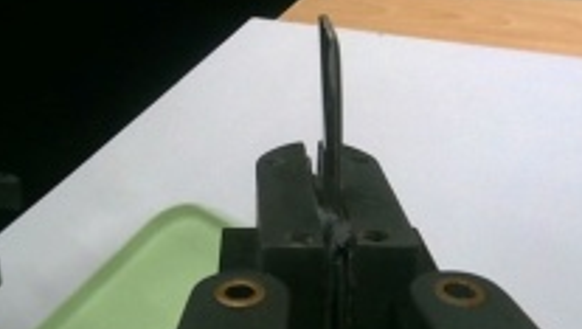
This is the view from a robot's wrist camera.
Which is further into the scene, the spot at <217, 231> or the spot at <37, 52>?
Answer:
the spot at <37, 52>
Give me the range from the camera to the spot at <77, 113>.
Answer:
approximately 1.171 m
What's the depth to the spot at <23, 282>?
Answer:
approximately 0.509 m
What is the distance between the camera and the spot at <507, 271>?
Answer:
approximately 0.333 m
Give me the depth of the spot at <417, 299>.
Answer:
approximately 0.073 m
